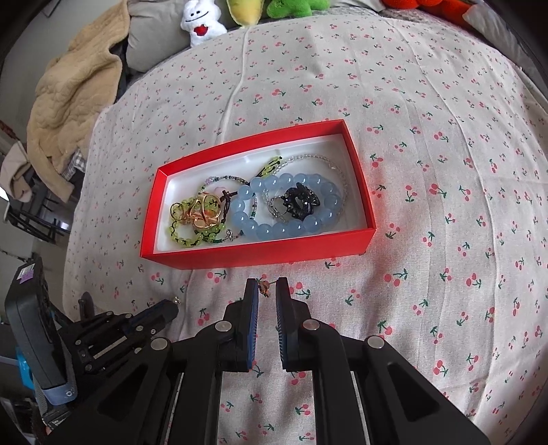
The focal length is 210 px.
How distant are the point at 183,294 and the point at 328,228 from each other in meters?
0.15

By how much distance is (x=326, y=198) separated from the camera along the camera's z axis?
0.14 metres

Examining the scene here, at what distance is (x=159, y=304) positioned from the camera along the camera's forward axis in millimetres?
177

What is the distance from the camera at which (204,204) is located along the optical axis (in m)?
0.17

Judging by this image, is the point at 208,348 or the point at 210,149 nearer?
the point at 208,348

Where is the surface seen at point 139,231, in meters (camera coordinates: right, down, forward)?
(-0.169, 0.001, 0.241)

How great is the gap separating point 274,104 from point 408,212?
199mm

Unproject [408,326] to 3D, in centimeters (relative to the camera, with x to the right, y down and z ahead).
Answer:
(10.7, 7.3, 12.2)

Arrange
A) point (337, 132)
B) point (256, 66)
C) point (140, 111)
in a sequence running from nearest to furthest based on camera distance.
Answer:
point (337, 132) → point (256, 66) → point (140, 111)

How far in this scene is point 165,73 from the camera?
346 millimetres

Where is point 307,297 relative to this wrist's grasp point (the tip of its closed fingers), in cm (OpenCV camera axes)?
(3.0, 1.8, 3.2)

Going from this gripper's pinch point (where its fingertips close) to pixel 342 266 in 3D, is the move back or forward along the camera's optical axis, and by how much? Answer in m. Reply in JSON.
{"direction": "forward", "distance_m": 0.030}

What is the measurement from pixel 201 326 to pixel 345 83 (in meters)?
0.32

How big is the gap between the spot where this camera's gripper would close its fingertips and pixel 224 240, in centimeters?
5.3

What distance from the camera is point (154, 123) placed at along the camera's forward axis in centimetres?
32.6

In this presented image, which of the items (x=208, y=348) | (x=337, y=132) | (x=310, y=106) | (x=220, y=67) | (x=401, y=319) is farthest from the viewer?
(x=220, y=67)

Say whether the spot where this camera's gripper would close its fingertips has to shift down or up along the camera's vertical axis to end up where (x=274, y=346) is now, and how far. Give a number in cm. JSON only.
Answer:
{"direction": "down", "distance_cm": 5.7}

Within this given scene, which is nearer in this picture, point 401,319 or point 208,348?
point 208,348

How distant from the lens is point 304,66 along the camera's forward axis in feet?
0.80

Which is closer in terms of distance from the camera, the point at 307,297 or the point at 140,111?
the point at 307,297

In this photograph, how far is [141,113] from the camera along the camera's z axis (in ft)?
1.24

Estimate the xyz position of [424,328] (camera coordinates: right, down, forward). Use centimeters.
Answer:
(12.1, 7.6, 11.6)

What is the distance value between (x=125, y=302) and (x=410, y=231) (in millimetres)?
324

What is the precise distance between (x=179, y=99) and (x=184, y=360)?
0.42 metres

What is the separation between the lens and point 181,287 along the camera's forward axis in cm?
19.9

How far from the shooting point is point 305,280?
0.541 ft

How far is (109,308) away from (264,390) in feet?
0.81
